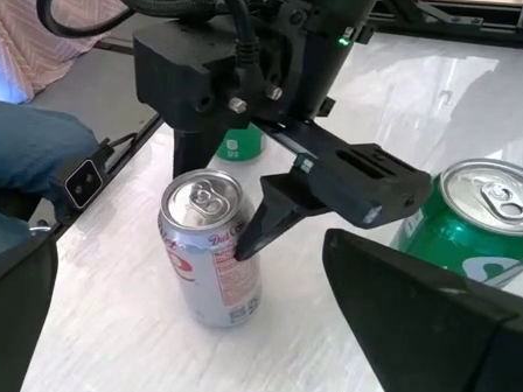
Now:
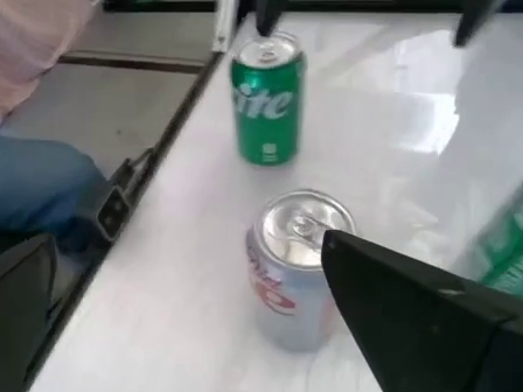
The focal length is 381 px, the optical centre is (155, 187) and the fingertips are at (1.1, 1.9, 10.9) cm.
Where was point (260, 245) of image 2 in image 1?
[165, 211]
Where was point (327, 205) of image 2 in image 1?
[227, 183]
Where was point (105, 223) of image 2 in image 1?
[74, 191]
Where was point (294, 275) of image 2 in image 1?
[186, 238]
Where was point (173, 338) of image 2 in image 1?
[111, 298]
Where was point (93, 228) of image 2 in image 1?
[63, 194]
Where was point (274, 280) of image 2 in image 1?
[170, 241]
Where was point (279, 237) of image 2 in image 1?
[182, 205]
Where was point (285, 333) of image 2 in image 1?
[198, 303]
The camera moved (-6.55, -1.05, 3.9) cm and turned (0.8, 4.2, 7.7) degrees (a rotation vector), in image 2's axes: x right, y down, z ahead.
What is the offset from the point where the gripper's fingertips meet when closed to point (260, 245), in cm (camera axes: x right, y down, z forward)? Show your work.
Match in image 1: (165, 211)
Lens distortion: small
Without the rotation = (165, 211) rotated by (-0.8, -4.2, -7.7) degrees = (141, 217)
Shift in x = 141 − 260 = -119 px
Pixels from centre = 141 − 155 = -14 px
Depth = (focal length × move right − pixels from centre × move ahead) ÷ shift = (381 × (-6.55) − (-14) × 3.9) ÷ (-119) = (-2495.55 − (-54.6)) ÷ (-119) = -2440.95 ÷ (-119) = 20.5 cm
Right of the camera = (x − centre x) × depth ÷ focal length = (260 − 155) × 20.5 ÷ 381 = 5.6 cm
Down from the camera = (y − centre y) × depth ÷ focal length = (245 − 187) × 20.5 ÷ 381 = 3.1 cm
From the fingertips = (right, down, depth) − fingertips = (5.6, 3.1, 20.5) − (1.1, 1.9, 10.9) = (4.5, 1.2, 9.6) cm
Between the fingers? no
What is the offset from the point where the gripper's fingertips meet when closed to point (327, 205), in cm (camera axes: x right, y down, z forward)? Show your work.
Match in image 1: (227, 183)
Lens distortion: small
Without the rotation = (227, 183) rotated by (-0.8, -4.2, -7.7) degrees = (198, 181)
Shift in x = 198 − 327 = -129 px
Pixels from centre = 198 − 155 = 43 px
Depth = (focal length × move right − pixels from centre × move ahead) ÷ shift = (381 × (-6.55) − 43 × 3.9) ÷ (-129) = (-2495.55 − 167.7) ÷ (-129) = -2663.25 ÷ (-129) = 20.6 cm
Right of the camera = (x − centre x) × depth ÷ focal length = (327 − 155) × 20.6 ÷ 381 = 9.3 cm
Down from the camera = (y − centre y) × depth ÷ focal length = (205 − 187) × 20.6 ÷ 381 = 1.0 cm
From the fingertips = (right, down, depth) − fingertips = (9.3, 1.0, 20.6) − (1.1, 1.9, 10.9) = (8.2, -0.9, 9.7) cm
Between the fingers? no
